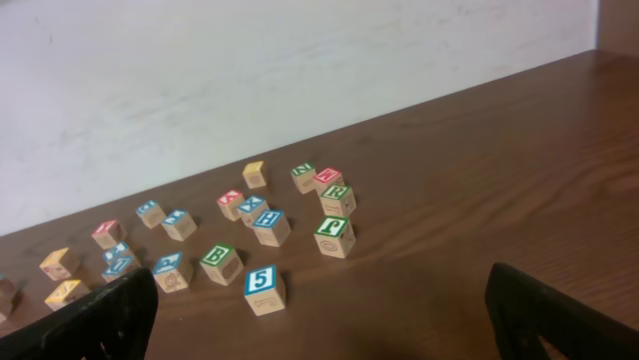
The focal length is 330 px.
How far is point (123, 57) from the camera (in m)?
0.523
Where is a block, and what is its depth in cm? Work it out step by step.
Position in the image: (265, 289)
Edge pixels: (258, 269), (270, 312)
Size in the image = √((270 - 258)² + (312 - 269)²) = 45 px
True size ≈ 4.0 cm
Distance from the camera = focal length · true size / size in the image = 330 · 4.0 / 45 = 29.3 cm
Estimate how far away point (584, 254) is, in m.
0.259
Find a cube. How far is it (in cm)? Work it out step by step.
Position in the image: (333, 233)
Edge pixels: (334, 216), (334, 256)
Size in the image = 256 - 216 = 40 px
True size ≈ 4.1 cm
Distance from the camera = focal length · true size / size in the image = 330 · 4.1 / 40 = 33.8 cm
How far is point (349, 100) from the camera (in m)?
0.596
